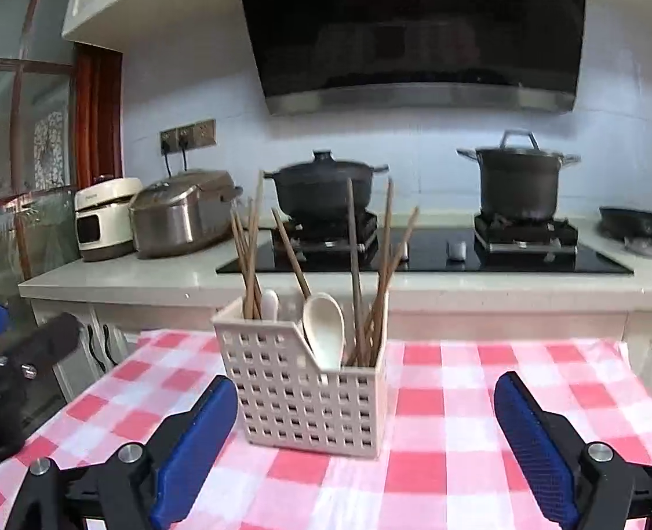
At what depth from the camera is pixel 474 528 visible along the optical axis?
21.0cm

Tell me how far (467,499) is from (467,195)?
93.8cm

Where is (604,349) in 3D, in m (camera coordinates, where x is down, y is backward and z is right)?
(0.130, -0.429, 0.437)

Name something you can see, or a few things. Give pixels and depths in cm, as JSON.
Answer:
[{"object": "white perforated basket", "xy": [307, 400], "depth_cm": 30.6}]

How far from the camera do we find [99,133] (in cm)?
123.2

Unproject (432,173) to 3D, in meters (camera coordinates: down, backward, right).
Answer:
(-0.281, -1.032, 0.318)

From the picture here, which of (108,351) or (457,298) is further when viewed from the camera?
(108,351)

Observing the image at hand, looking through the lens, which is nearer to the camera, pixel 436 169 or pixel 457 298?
pixel 457 298

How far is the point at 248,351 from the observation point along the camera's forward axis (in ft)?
1.01

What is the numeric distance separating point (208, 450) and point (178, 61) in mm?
1442

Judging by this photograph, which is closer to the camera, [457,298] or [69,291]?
[457,298]

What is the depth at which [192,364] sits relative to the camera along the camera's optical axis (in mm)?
534

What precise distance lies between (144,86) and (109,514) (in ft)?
5.11

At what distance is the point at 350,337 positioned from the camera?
356 millimetres

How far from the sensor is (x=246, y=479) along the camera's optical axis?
295mm

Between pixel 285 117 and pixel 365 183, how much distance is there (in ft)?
1.58

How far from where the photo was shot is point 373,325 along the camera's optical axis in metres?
0.33

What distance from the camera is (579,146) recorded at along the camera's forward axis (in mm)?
880
